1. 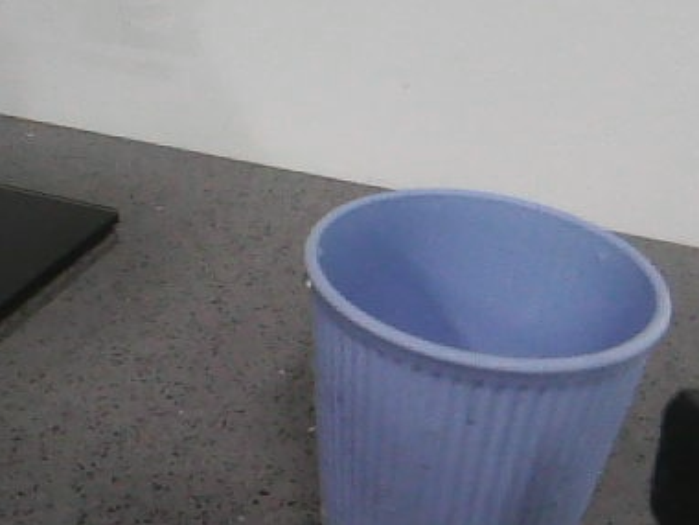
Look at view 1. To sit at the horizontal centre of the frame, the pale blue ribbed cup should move left.
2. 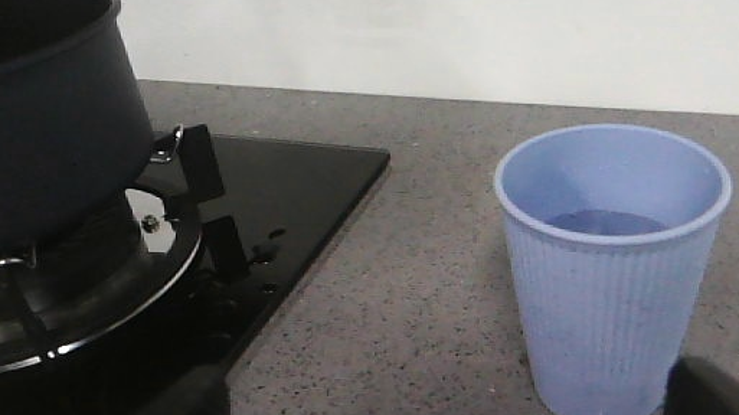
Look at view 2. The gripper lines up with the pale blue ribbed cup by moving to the right.
